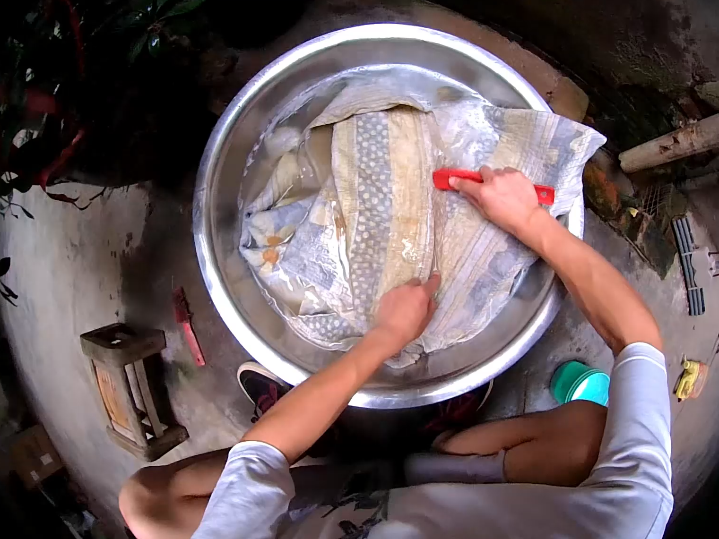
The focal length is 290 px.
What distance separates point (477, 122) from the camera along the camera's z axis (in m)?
0.456

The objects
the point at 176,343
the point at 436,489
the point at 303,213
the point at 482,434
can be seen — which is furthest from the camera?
the point at 176,343

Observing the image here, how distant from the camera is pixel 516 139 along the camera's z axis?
0.428m

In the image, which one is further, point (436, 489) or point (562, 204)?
point (562, 204)

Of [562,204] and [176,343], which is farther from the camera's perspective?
[176,343]

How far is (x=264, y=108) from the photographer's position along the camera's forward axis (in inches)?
19.20

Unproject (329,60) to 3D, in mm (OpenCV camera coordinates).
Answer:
(-67, -391, 439)

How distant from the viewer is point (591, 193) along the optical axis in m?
0.537

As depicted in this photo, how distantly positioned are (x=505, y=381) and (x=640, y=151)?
2.616 ft

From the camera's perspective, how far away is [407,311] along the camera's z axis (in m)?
0.395

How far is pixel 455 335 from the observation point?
19.22 inches

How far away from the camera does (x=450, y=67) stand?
1.569 feet

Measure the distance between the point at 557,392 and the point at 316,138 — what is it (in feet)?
2.568

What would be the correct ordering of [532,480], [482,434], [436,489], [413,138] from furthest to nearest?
[413,138] → [482,434] → [436,489] → [532,480]

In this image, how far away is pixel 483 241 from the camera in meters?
0.455

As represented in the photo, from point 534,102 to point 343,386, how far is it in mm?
538

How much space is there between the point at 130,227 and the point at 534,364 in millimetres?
1175

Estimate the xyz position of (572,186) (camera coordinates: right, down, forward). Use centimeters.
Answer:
(33.9, -13.4, 35.8)

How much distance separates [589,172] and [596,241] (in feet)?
0.602

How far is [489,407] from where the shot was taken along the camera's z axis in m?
0.603

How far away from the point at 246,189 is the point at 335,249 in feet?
0.713

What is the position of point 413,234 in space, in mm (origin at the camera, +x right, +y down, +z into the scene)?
(93, -61, 492)
